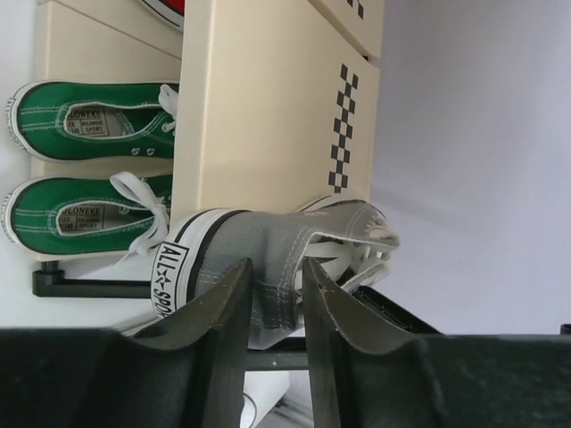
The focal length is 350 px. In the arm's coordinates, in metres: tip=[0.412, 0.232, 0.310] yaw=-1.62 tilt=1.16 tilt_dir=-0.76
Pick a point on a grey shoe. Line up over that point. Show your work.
Grey shoe: at (361, 256)
Where the gripper would land: (276, 264)
Gap right in the picture ≈ 0.075 m
Gap up in the picture ≈ -0.008 m (measured parallel to the ground, though from here the point appears above the landing spot)
Picture right, in the arm's axes = (cos(yaw), sin(yaw)) = (cos(-1.62), sin(-1.62)) = (-0.049, -0.999)
Picture up, in the arm's axes = (-sin(yaw), cos(yaw)) = (0.999, -0.049)
Move = gap right × picture right + gap up × picture up = 0.075 × (-0.049, -0.999) + (-0.008) × (0.999, -0.049) = (-0.012, -0.075) m
Goal = tip + move = (0.412, 0.232) + (-0.012, -0.075) = (0.400, 0.157) m
Length of the move = √((-0.012)² + (-0.075)²) = 0.076 m
Lined up already (within 0.02 m)? 0.076 ≥ 0.02, so no
